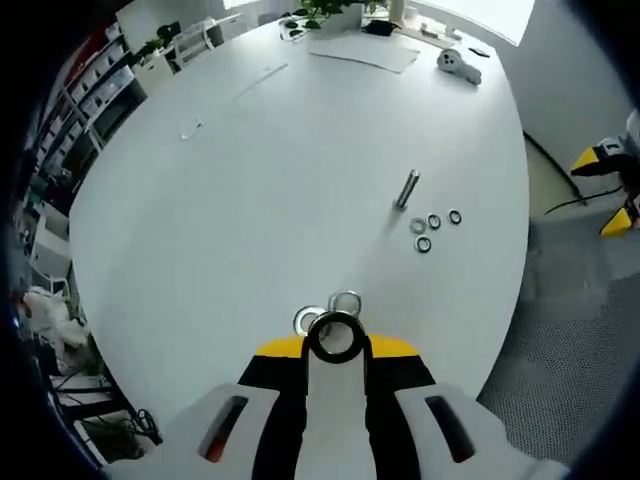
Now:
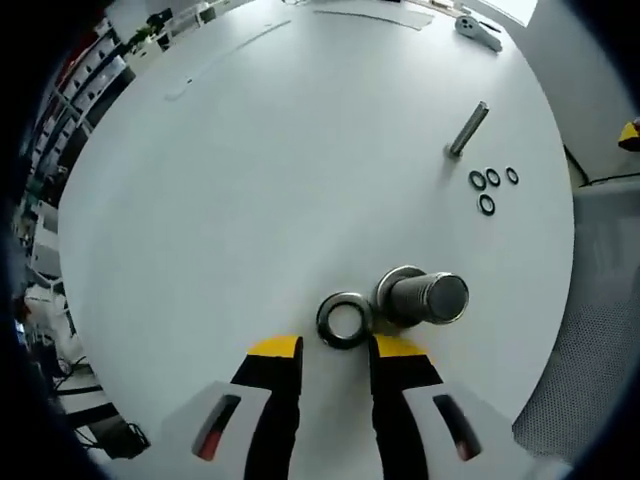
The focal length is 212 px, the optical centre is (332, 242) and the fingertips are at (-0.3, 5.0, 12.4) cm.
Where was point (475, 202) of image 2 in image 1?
[413, 244]
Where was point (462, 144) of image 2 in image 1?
[404, 200]
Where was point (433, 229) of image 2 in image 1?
[374, 265]
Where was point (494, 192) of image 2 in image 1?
[432, 234]
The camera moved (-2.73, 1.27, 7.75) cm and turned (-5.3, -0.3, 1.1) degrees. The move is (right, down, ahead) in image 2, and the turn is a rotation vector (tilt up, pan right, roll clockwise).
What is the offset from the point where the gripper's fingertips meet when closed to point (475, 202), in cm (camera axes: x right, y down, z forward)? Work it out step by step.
Same point in image 1: (413, 244)
Lens distortion: too large to triangulate
Depth ≈ 14.3 cm
Right of the camera ≈ 11.7 cm
Down from the camera ≈ -3.3 cm
Offset = (right, down, depth) - fingertips = (11.7, -3.3, 14.3) - (-0.3, 5.0, 12.4) = (12.0, -8.3, 1.9) cm
Between the fingers? no
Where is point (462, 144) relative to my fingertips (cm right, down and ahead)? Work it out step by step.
Same point in image 1: (404, 200)
Lens distortion: too large to triangulate
Depth ≈ 13.6 cm
Right of the camera ≈ 10.7 cm
Down from the camera ≈ -8.0 cm
Offset = (right, down, depth) - fingertips = (10.7, -8.0, 13.6) - (-0.3, 5.0, 12.4) = (11.0, -13.0, 1.2) cm
Between the fingers? no
